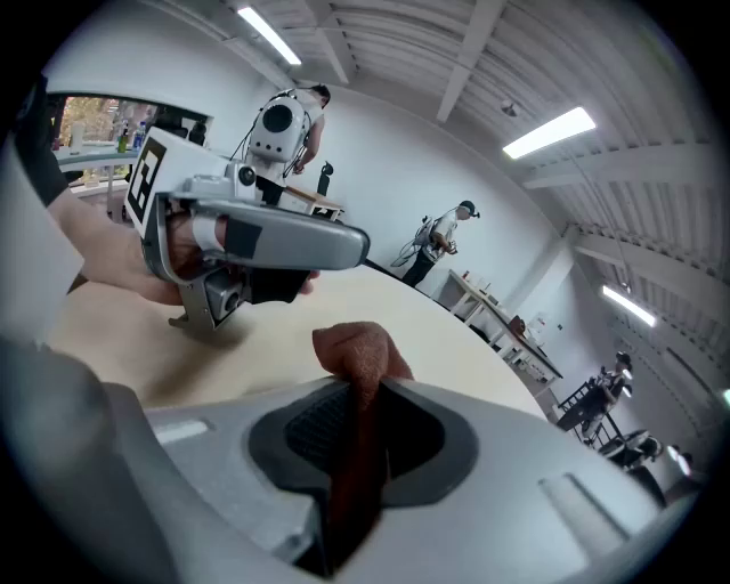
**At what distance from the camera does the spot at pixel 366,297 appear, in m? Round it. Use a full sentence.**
The spot at pixel 366,297 appears at a camera distance of 0.4 m.

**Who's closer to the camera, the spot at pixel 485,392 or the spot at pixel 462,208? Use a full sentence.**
From the camera's viewpoint, the closer of the spot at pixel 485,392 and the spot at pixel 462,208 is the spot at pixel 485,392.

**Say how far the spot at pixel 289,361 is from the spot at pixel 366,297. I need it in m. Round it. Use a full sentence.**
Measured in 3D, the distance from the spot at pixel 289,361 to the spot at pixel 366,297 is 0.2 m.

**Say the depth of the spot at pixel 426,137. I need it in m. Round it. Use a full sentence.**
From the viewpoint of this photo, the spot at pixel 426,137 is 2.1 m away.

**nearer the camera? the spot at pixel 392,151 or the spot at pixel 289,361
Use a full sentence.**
Of the spot at pixel 392,151 and the spot at pixel 289,361, the one in front from the camera's view is the spot at pixel 289,361.

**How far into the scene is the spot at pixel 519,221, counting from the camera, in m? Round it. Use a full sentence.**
In this image, the depth of the spot at pixel 519,221 is roughly 2.3 m.

